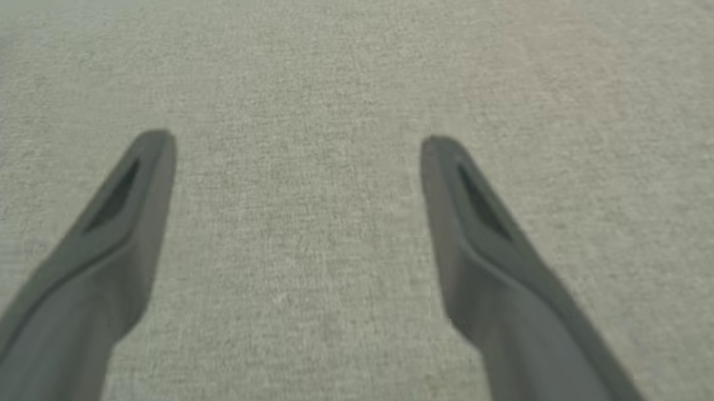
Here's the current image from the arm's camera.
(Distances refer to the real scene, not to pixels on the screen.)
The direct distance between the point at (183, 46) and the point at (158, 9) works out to 6.3 cm.
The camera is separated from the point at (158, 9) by 34.0 cm.
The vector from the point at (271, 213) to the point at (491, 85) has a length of 10.6 cm.
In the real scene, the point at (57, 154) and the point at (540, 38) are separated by 21.0 cm, point to point.
